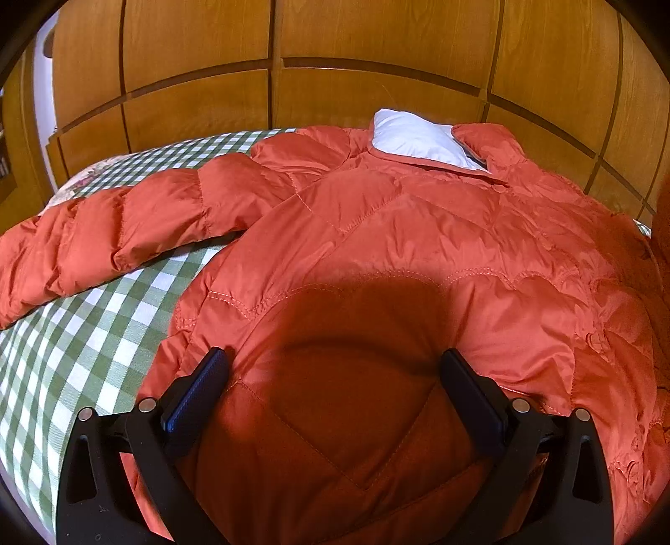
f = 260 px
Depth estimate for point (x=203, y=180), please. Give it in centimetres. About 18 centimetres from the camera.
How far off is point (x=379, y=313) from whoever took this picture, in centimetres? That's 12 centimetres.
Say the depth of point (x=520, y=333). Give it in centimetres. 11 centimetres from the camera.
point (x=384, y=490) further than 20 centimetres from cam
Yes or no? no
